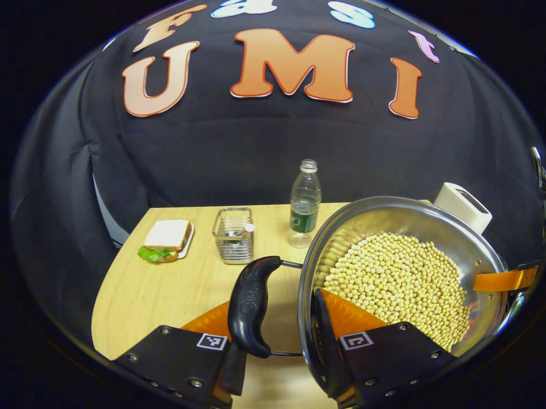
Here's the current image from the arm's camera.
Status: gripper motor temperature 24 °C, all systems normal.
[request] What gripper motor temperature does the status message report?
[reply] 24 °C
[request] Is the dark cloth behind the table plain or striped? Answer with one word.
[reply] Plain
[request] How far is the black side handle at (x=251, y=307) from where the picture was taken?
[reply] 91mm
[request] What's the depth of the surface at (x=325, y=100) in this frame?
[reply] 442mm
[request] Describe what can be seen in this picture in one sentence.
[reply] A gripper with orange and black fingers is at a metal pot full of pale yellow beans on a light wooden table, with a sandwich, a wire basket and a bottle nearby and large letters on a dark cloth behind.
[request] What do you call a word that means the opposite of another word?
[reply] An antonym
[request] Could you estimate how far the steel pot at (x=399, y=272) is from the camera?
[reply] 162mm
[request] Depth of the point at (x=189, y=238) from the viewer?
[reply] 428mm
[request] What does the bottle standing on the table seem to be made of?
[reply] Clear plastic
